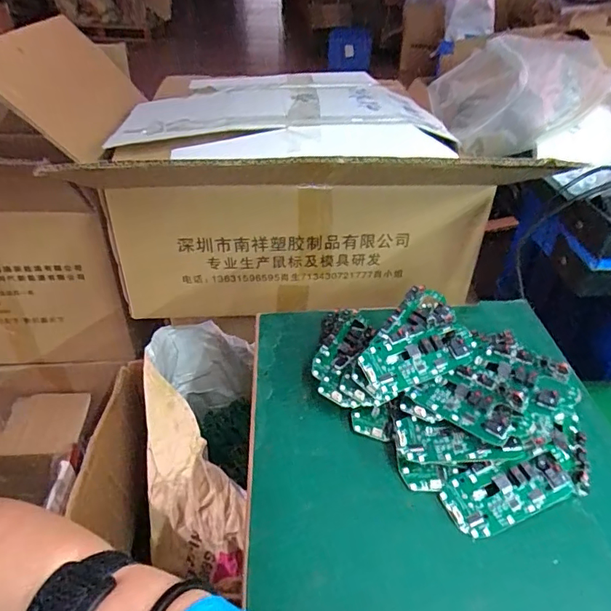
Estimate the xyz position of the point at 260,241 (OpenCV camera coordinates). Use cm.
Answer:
(-5.9, -8.3, 62.0)

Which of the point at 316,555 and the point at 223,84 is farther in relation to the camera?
the point at 223,84

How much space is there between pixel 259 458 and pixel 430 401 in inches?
5.59

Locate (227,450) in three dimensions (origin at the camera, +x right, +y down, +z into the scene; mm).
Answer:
(-126, 233, 773)

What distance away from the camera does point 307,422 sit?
40.7 centimetres

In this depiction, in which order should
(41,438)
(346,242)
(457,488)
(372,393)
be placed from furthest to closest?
(41,438) → (346,242) → (372,393) → (457,488)

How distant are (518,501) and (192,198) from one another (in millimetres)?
455

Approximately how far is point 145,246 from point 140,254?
0.044 ft

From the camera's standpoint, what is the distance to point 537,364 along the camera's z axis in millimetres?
377

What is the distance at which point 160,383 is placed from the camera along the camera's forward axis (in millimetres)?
656

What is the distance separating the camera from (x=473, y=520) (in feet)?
1.105

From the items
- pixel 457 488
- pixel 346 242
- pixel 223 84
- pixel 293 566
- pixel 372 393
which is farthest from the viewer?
pixel 223 84

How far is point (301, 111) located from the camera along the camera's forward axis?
619 millimetres

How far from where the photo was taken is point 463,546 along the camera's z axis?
0.327 metres

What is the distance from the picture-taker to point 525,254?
1.930 feet

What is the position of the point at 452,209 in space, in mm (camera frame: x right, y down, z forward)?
(187, -122, 615)

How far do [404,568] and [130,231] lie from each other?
477 millimetres

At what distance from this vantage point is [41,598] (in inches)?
9.39

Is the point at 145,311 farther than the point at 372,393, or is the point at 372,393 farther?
the point at 145,311

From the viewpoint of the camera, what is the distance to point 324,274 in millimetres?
664

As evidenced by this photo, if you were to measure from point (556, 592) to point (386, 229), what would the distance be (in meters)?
0.433

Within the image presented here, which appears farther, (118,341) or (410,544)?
(118,341)

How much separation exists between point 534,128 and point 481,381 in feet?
1.186
